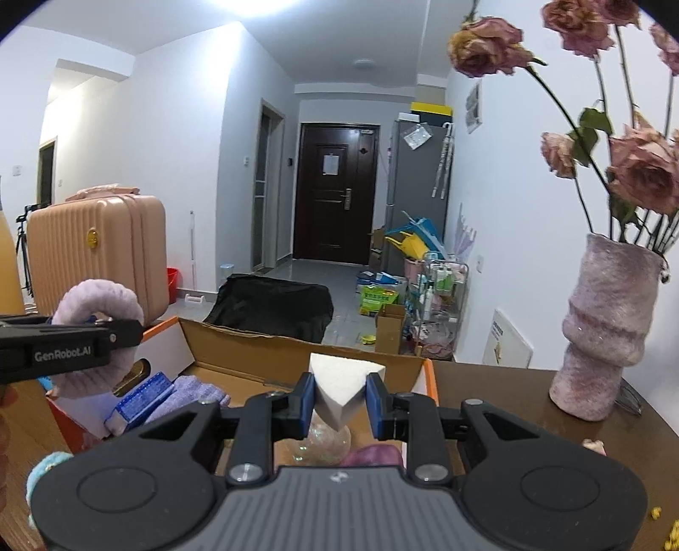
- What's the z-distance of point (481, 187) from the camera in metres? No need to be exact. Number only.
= 1.7
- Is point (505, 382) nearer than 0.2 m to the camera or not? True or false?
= false
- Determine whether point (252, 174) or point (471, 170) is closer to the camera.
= point (471, 170)
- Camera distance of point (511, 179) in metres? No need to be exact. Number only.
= 1.2
